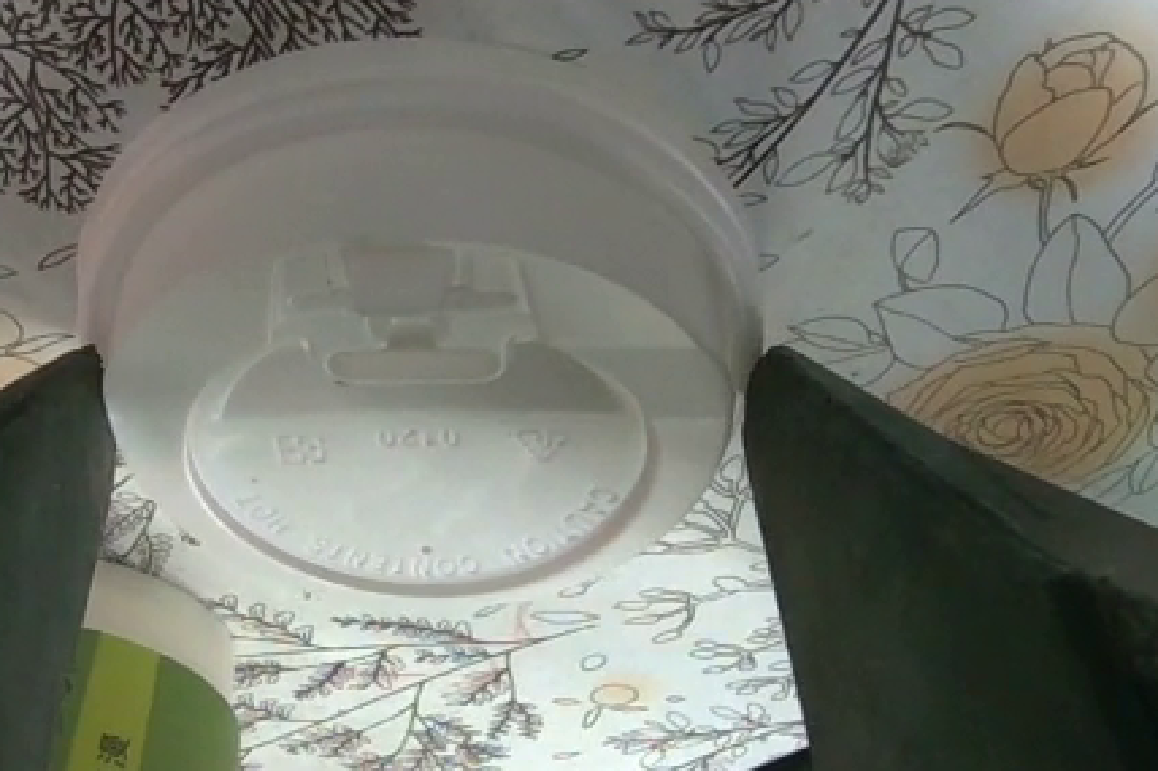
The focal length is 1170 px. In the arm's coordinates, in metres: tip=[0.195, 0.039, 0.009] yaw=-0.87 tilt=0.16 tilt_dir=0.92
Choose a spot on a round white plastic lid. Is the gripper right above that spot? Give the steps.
Round white plastic lid: pixel (420, 315)
Where the gripper would land: (429, 376)
Offset right in the picture: about -0.001 m
Offset up in the picture: about 0.023 m
Picture right, in the arm's axes = (cos(yaw), sin(yaw)) = (cos(-0.87), sin(-0.87)) = (0.645, -0.764)
Picture up, in the arm's axes = (-sin(yaw), cos(yaw)) = (0.764, 0.645)
Move = offset right * picture right + offset up * picture up = -0.001 * (0.645, -0.764) + 0.023 * (0.764, 0.645) = (0.017, 0.016) m
Goal = tip + move = (0.195, 0.039) + (0.017, 0.016) = (0.212, 0.055) m
Distance to move = sqrt(0.017^2 + 0.016^2) = 0.023 m
Lined up (within 0.02 m)? 0.023 >= 0.02, so no
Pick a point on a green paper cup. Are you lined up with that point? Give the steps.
Green paper cup: pixel (150, 739)
Where the gripper would land: (429, 376)
Offset right in the picture: about -0.045 m
Offset up in the picture: about -0.068 m
Picture right, in the arm's axes = (cos(yaw), sin(yaw)) = (cos(-0.87), sin(-0.87)) = (0.645, -0.764)
Picture up, in the arm's axes = (-sin(yaw), cos(yaw)) = (0.764, 0.645)
Move = offset right * picture right + offset up * picture up = -0.045 * (0.645, -0.764) + (-0.068) * (0.764, 0.645) = (-0.081, -0.009) m
Goal = tip + move = (0.195, 0.039) + (-0.081, -0.009) = (0.114, 0.030) m
Distance to move = sqrt((-0.081)^2 + (-0.009)^2) = 0.081 m
Lined up (within 0.02 m)? 0.081 >= 0.02, so no
